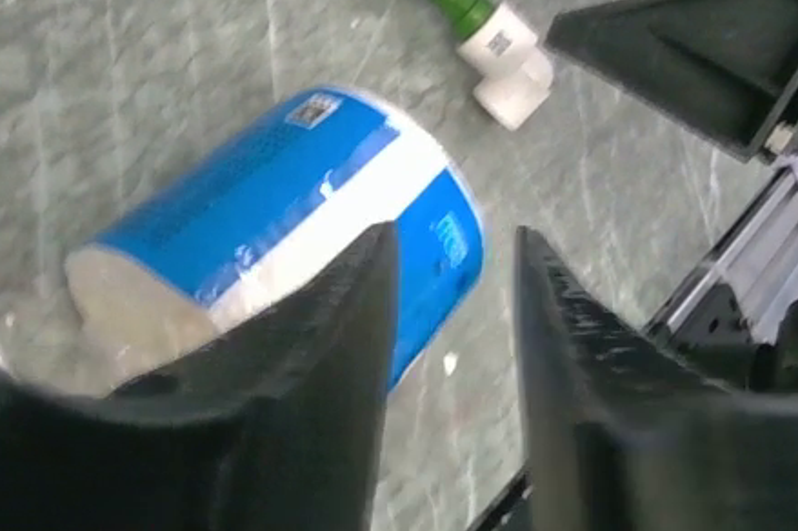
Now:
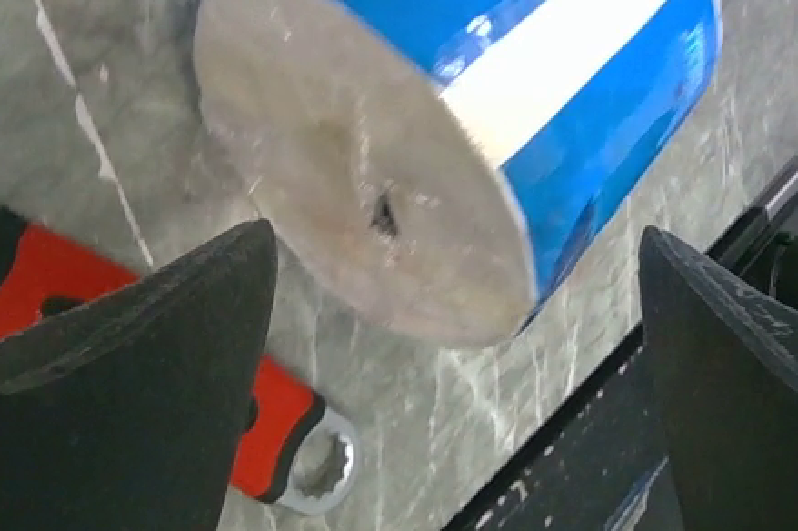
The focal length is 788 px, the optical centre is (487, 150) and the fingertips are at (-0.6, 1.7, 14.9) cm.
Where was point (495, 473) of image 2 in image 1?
out of view
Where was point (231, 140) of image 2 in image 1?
[105, 354]
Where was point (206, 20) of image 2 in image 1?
[72, 275]
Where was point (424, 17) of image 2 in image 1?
[197, 258]
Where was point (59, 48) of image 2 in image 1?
out of view
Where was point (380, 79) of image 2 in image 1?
[171, 308]
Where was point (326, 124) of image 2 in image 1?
[155, 342]
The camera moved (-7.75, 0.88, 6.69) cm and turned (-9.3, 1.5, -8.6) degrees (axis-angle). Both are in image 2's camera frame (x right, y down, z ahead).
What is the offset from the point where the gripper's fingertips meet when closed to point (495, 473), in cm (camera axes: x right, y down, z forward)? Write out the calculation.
Same point in image 1: out of view, so can't triangulate
Depth by eye: about 31.2 cm
Right of the camera = (x - centre x) * depth / focal length = (495 - 487) * 31.2 / 788 = 0.3 cm
Down from the camera = (y - centre y) * depth / focal length = (473 - 150) * 31.2 / 788 = 12.8 cm
Offset = (right, down, depth) - fingertips = (0.3, 12.8, 31.2) - (-0.6, 1.7, 14.9) = (0.9, 11.1, 16.3) cm
Between the fingers? no
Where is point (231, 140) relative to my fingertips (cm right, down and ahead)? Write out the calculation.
Same point in image 1: (105, 354)
Lens distortion: small
Without the rotation = (105, 354) rotated by (9.3, -1.5, 8.6) degrees = (72, 164)
Parallax in x = 72 - 231 = -159 px
Pixels from centre = 72 - 487 = -415 px
Depth = (focal length * move right - pixels from centre * move ahead) / parallax = (788 * (-7.75) - (-415) * 6.69) / (-159) = (-6107 - (-2776.35)) / (-159) = -3330.65 / (-159) = 20.9 cm
Right of the camera = (x - centre x) * depth / focal length = (231 - 487) * 20.9 / 788 = -6.8 cm
Down from the camera = (y - centre y) * depth / focal length = (140 - 150) * 20.9 / 788 = -0.3 cm
Offset = (right, down, depth) - fingertips = (-6.8, -0.3, 20.9) - (-0.6, 1.7, 14.9) = (-6.2, -2.0, 6.0) cm
Between the fingers? no
